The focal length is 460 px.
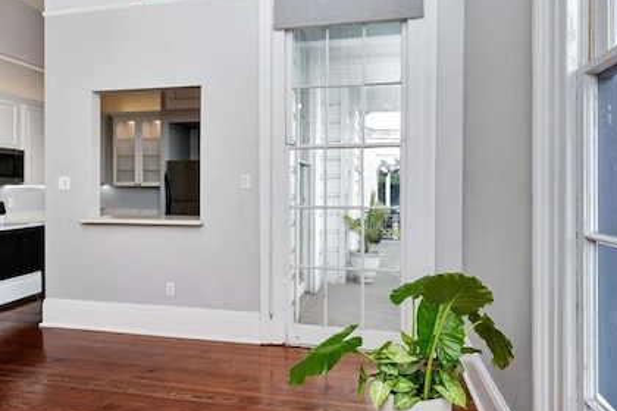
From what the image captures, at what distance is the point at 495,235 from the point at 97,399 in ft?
7.31

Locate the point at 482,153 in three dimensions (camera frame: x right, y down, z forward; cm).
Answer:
(92, -28, 250)

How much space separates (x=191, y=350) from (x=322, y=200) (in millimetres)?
1410

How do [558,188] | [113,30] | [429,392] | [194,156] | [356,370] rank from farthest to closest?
[194,156] > [113,30] > [356,370] > [429,392] > [558,188]

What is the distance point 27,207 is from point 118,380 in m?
3.40

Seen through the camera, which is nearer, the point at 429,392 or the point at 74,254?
the point at 429,392

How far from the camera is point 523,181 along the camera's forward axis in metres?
1.79

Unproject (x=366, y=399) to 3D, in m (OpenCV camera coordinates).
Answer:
(0.31, 1.05, 2.55)

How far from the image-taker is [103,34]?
3.52 m

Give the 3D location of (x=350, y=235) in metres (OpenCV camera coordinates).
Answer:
(0.29, 0.21, 3.33)

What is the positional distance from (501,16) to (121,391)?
2742 mm

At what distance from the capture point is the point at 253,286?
338 cm

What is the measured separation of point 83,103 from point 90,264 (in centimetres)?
131

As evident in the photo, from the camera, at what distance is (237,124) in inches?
132

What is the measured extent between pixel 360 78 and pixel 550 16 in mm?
1848

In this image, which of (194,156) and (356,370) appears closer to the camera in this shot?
(356,370)

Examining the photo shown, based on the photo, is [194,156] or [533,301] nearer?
[533,301]

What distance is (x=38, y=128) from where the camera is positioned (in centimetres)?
518

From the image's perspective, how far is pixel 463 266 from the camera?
308 cm

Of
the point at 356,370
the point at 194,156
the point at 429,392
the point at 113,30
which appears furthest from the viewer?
the point at 194,156

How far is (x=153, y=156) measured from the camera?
6.05 meters

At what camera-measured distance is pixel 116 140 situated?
6154 mm

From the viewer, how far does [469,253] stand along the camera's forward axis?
9.59ft
